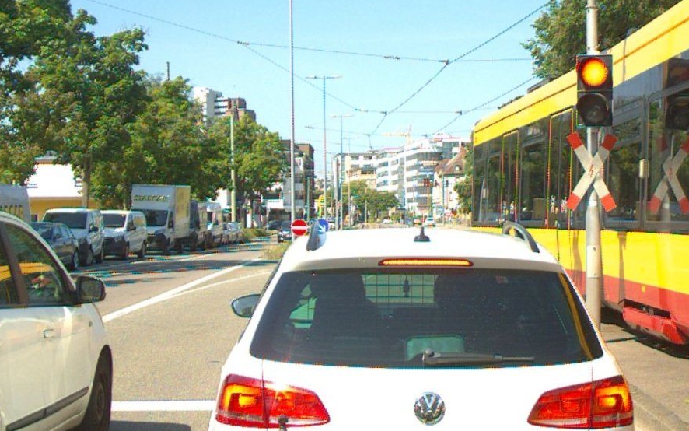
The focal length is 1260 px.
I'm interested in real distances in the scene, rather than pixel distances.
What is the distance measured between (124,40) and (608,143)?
45.3 meters

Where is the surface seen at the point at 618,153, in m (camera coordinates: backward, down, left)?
(-13.84, -0.66, -3.05)

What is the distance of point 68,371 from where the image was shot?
7.38m

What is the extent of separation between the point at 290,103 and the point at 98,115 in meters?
10.4

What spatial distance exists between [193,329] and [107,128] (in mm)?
39867

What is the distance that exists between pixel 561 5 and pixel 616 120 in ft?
157

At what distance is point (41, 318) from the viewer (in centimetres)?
694

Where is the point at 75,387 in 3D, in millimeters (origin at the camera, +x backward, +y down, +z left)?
(-7517, 966, 1593)

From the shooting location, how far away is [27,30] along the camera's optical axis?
33.0m

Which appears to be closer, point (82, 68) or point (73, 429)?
point (73, 429)

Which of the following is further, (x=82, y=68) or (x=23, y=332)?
(x=82, y=68)

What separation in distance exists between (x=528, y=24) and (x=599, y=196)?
47106 mm

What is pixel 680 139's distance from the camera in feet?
44.2

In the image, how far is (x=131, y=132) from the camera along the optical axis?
55.3 meters

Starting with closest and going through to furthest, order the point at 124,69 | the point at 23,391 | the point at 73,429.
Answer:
the point at 23,391 → the point at 73,429 → the point at 124,69

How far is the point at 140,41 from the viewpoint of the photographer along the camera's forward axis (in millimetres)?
56266

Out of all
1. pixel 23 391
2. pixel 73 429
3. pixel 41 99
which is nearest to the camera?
pixel 23 391

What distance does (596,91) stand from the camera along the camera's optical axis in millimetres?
13157

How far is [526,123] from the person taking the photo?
67.4ft

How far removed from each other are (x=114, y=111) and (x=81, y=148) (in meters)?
2.13

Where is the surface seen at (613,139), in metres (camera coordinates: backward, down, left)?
(-13.36, -0.78, -2.89)

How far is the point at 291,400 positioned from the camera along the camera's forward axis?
4685mm

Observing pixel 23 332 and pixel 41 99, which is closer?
pixel 23 332
